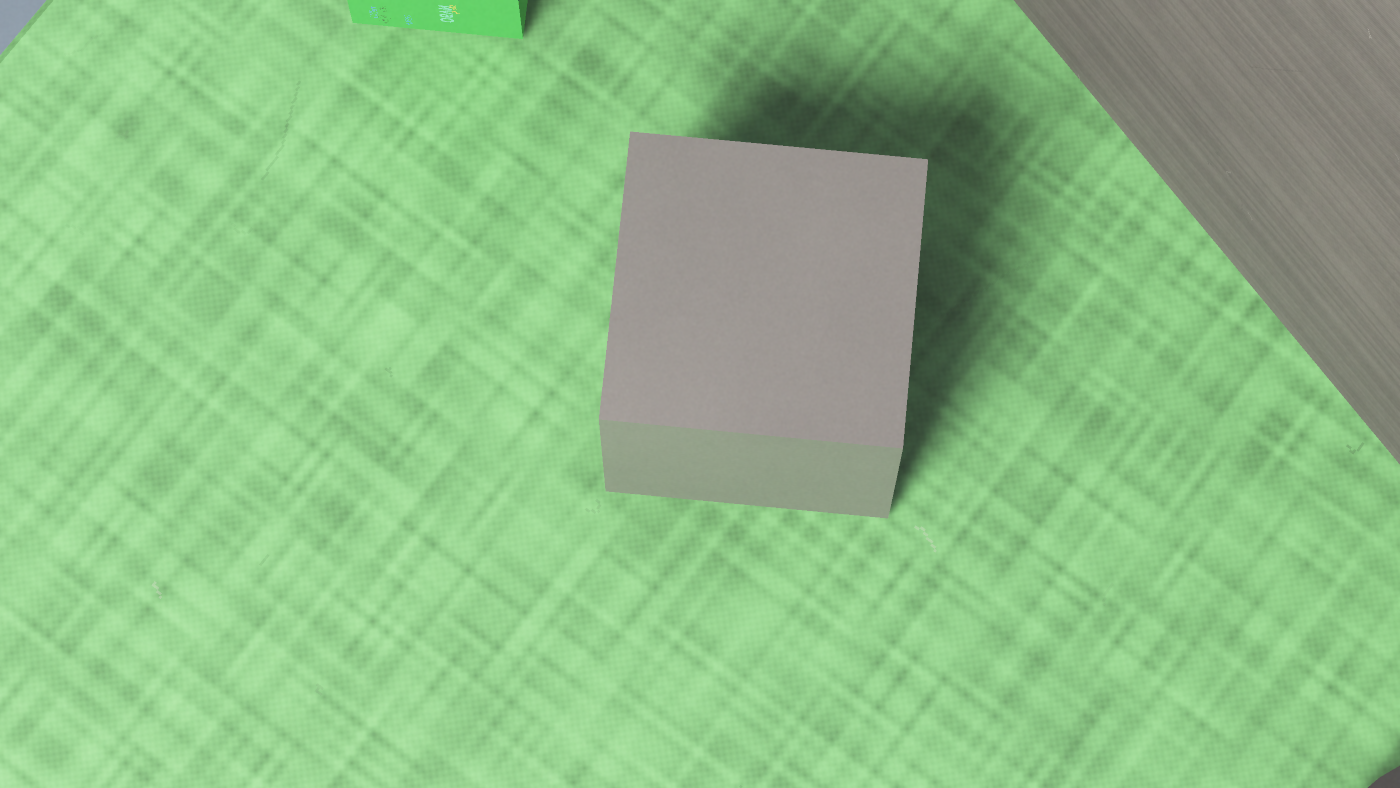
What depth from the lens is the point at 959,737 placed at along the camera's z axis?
0.787 metres

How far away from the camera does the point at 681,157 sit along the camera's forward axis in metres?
0.757

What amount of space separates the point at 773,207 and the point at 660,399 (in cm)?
4.5

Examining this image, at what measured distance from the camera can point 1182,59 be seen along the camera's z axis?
759mm

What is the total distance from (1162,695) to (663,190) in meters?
0.148

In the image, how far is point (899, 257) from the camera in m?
0.752

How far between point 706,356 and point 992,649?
0.095 m

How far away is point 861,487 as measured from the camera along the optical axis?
30.52 inches

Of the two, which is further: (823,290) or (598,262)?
(598,262)

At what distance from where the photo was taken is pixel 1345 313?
77.1 cm

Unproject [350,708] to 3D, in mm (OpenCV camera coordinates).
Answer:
(-71, 64, 788)

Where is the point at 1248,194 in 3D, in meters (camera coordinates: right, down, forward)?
(0.110, -0.040, 0.776)

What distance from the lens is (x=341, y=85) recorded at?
2.701 ft

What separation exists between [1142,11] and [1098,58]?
0.043m

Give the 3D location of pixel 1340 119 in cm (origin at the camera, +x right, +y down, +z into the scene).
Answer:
(11.7, -5.0, 70.5)

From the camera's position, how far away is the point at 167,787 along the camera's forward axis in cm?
78.4

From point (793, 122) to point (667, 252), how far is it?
0.262 ft

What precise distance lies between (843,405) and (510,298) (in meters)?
0.098

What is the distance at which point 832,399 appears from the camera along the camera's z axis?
0.744 meters
